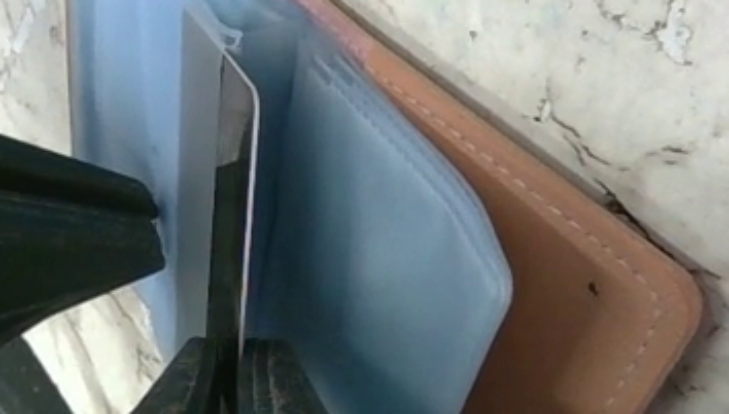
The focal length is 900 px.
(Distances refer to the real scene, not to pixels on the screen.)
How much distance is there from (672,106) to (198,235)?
0.098 meters

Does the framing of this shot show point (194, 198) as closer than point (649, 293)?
No

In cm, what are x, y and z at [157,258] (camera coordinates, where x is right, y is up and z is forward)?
(-4.4, -1.1, 18.7)

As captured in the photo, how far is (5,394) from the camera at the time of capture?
39.6 centimetres

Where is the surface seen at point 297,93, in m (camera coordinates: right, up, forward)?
(-0.011, 0.018, 0.146)

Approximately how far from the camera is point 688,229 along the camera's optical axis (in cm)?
10.3

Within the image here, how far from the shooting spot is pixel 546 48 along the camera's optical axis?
0.113m

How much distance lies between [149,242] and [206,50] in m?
0.048

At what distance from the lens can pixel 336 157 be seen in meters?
0.139

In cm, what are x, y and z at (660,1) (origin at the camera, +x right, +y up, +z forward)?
(3.1, 2.2, 10.0)

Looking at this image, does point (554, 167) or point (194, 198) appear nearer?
point (554, 167)

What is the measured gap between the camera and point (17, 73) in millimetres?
275

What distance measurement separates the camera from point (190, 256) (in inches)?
7.03

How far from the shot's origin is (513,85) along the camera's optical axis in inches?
4.66

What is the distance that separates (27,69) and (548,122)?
201 millimetres

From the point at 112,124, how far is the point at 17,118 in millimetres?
105

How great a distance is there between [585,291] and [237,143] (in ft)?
0.211

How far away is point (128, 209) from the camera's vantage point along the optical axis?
7.39 inches

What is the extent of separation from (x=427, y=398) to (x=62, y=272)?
8.9 cm

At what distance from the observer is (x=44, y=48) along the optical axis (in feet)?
0.826
